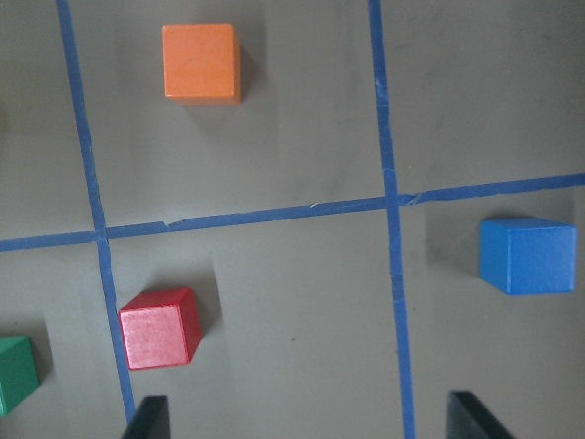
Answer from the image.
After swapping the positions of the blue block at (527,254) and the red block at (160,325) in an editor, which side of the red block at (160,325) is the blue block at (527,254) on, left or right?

left

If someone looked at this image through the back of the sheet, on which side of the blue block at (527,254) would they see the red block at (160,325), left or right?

right

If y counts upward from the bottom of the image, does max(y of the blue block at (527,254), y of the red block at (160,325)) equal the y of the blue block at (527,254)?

yes

